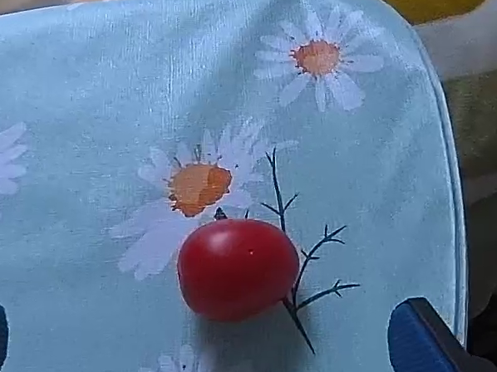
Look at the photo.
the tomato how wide approx. 3.4cm
